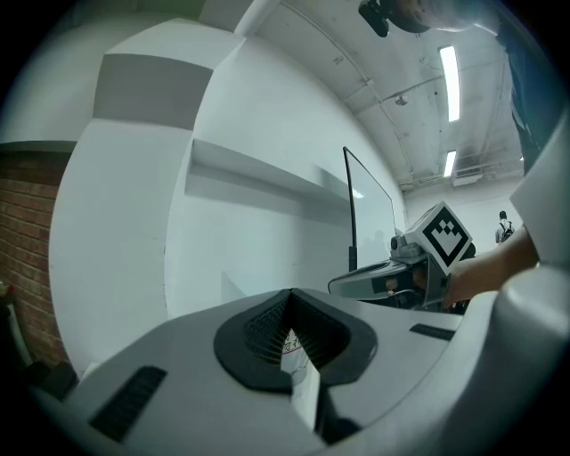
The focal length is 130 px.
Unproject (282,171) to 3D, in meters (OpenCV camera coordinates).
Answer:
(-0.018, -0.242, 0.592)

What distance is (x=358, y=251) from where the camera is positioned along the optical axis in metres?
0.61

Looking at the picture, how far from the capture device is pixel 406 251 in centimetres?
14.5

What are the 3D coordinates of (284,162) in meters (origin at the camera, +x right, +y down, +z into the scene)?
(-0.010, -0.286, 0.591)

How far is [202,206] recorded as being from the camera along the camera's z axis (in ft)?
1.64

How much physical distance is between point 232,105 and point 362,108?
212.9 centimetres

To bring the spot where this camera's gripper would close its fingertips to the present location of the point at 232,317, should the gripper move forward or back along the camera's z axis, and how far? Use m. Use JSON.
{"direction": "back", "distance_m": 0.043}

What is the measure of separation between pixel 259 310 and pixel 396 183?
457.4 centimetres

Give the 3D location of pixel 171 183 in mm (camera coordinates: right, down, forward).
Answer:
(-316, -113, 293)

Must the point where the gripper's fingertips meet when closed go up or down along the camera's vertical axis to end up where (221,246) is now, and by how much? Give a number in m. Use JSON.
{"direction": "down", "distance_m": 0.040}

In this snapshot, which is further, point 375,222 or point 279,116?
point 375,222

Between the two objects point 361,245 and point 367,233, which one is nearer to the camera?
point 361,245

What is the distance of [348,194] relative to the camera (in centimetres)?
93.3

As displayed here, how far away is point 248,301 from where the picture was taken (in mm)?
89

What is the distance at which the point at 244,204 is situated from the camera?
2.023ft

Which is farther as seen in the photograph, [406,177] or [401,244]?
[406,177]

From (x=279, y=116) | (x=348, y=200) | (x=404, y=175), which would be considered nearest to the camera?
(x=279, y=116)

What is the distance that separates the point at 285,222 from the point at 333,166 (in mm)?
531

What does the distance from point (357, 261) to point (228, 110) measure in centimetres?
88.6

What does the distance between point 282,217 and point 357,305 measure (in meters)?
0.68

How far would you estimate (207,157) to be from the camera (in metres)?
0.47

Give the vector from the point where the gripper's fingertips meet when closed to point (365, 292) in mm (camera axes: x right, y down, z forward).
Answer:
(92, 34, 35)

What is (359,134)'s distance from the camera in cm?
151.8

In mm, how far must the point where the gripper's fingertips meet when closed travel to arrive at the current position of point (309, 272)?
760

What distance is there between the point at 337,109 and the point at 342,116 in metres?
0.10

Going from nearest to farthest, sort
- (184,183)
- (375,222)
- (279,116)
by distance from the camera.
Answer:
(184,183), (279,116), (375,222)

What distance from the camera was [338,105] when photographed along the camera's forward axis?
130.3 centimetres
